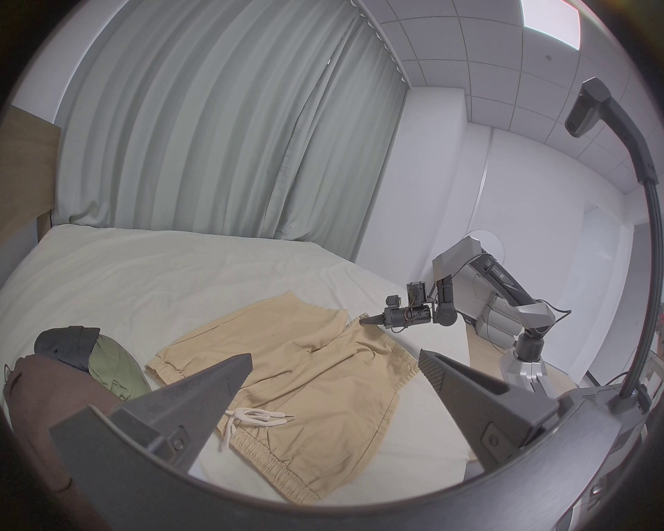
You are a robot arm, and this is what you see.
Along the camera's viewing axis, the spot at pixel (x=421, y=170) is 193.0 cm out.
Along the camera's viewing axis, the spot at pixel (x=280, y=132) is 108.2 cm out.
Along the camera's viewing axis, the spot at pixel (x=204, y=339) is 30.2 cm out.
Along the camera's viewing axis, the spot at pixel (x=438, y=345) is 58.2 cm out.
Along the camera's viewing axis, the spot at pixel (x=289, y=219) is 146.8 cm out.
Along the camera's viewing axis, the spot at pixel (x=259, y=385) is 24.0 cm out.
